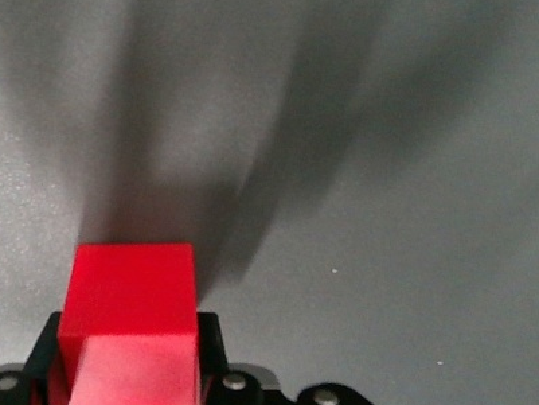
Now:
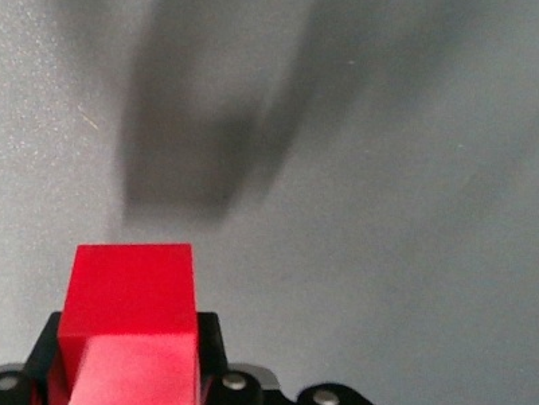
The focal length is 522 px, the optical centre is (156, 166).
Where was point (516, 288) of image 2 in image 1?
out of view
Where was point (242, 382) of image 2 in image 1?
on the gripper
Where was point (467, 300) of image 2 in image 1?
out of view
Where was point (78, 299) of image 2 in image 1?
on the gripper
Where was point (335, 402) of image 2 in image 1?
on the gripper
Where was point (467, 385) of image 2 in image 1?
out of view
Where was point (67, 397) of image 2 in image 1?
on the gripper
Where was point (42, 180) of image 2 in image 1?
out of view
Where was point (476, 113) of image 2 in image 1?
out of view
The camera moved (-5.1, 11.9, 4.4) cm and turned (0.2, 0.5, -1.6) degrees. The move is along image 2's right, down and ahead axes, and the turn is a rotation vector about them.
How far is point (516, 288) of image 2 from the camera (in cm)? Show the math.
In image 1: out of view, so can't triangulate
Depth by eye ≈ 20.6 cm
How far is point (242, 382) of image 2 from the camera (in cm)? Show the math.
In image 1: it moves with the camera, so can't triangulate
Depth by eye ≈ 11.5 cm
